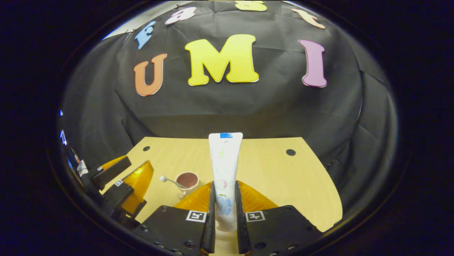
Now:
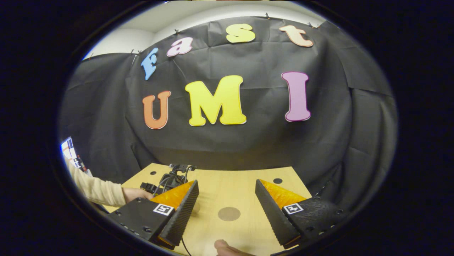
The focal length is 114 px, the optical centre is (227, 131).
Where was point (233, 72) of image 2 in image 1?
[243, 32]
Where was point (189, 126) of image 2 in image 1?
[188, 86]
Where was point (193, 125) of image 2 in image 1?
[193, 85]
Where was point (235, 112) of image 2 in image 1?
[245, 69]
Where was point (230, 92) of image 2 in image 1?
[240, 49]
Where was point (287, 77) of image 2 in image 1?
[304, 43]
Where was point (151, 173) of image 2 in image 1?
[144, 149]
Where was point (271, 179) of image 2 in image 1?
[283, 150]
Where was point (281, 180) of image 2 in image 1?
[294, 152]
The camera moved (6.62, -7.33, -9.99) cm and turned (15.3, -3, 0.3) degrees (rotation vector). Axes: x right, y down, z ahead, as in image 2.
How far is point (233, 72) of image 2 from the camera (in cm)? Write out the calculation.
In image 1: (243, 32)
Lens distortion: too large to triangulate
Depth by eye: about 57.4 cm
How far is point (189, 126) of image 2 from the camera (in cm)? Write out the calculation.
In image 1: (188, 86)
Lens distortion: too large to triangulate
Depth by eye: about 70.0 cm
